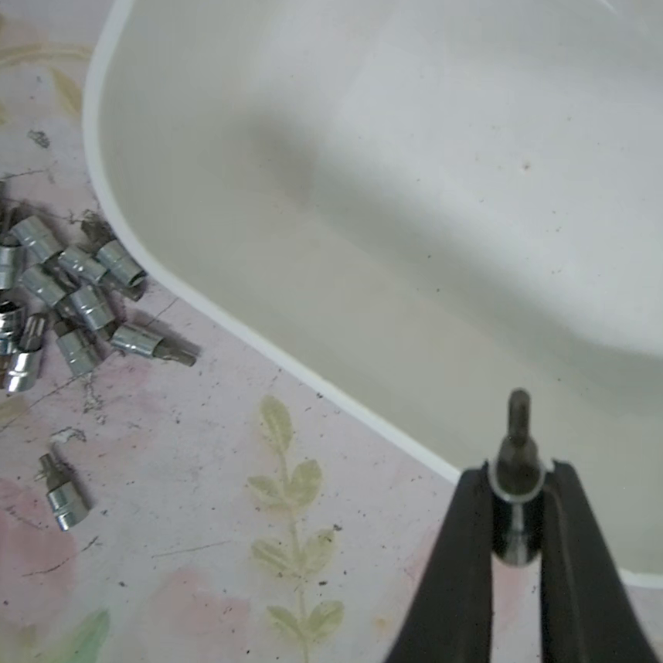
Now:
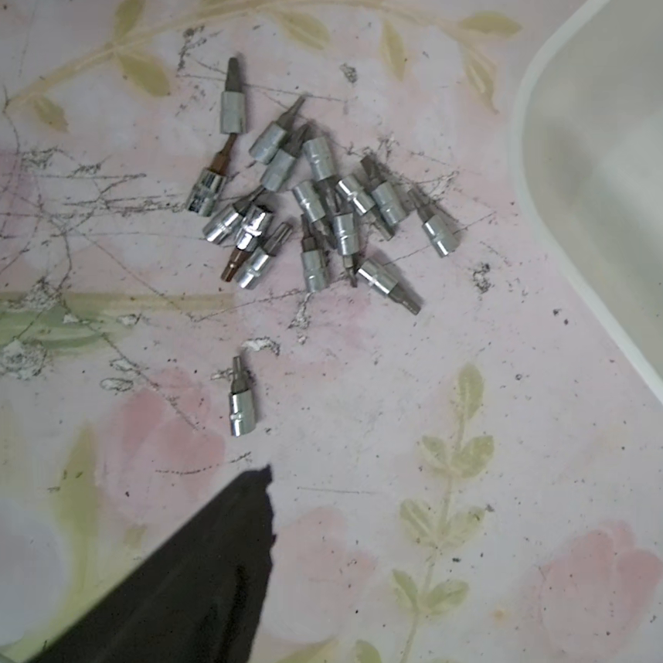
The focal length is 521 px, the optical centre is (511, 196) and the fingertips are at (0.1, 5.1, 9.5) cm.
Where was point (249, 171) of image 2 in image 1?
out of view
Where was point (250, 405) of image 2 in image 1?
[75, 495]
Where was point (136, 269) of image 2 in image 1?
out of view
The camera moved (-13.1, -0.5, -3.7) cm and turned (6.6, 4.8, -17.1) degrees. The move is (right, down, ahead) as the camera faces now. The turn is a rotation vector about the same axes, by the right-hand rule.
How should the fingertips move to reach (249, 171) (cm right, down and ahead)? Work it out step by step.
Match in image 1: out of view, so can't triangulate
Estimated depth: about 24.8 cm
Right of the camera = (x - centre x) * depth / focal length = (249 - 511) * 24.8 / 521 = -12.5 cm
Down from the camera = (y - centre y) * depth / focal length = (171 - 196) * 24.8 / 521 = -1.2 cm
From the fingertips = (right, down, depth) - fingertips = (-12.5, -1.2, 24.8) - (0.1, 5.1, 9.5) = (-12.6, -6.3, 15.3) cm
Between the fingers? no
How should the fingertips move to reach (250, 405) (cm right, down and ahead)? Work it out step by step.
Match in image 1: (75, 495)
Lens distortion: small
Corrected for the turn = (75, 495) rotated by (-6.6, -4.8, 17.1) degrees = (-130, 435)
Disparity in x = -130 - 250 = -380 px
Pixels from centre = -130 - 511 = -641 px
Depth = (focal length * move right - pixels from centre * move ahead) / disparity = (521 * (-13.1) - (-641) * (-3.7)) / (-380) = (-6825.1 - 2371.7) / (-380) = -9196.8 / (-380) = 24.2 cm
Right of the camera: about -12.2 cm
Down from the camera: about 9.1 cm
From the fingertips = (right, down, depth) - fingertips = (-12.2, 9.1, 24.2) - (0.1, 5.1, 9.5) = (-12.3, 4.0, 14.7) cm
Between the fingers? no
